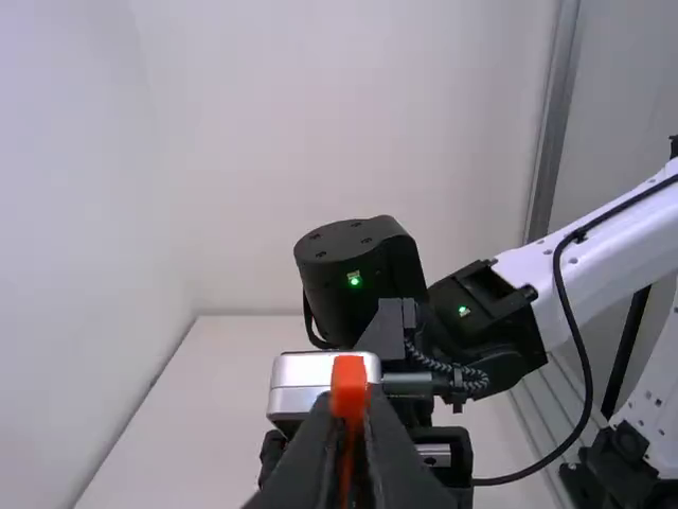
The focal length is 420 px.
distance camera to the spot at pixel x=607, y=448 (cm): 42.9
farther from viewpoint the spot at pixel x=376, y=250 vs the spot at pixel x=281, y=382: spot at pixel x=376, y=250
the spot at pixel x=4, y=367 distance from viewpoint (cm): 49.0
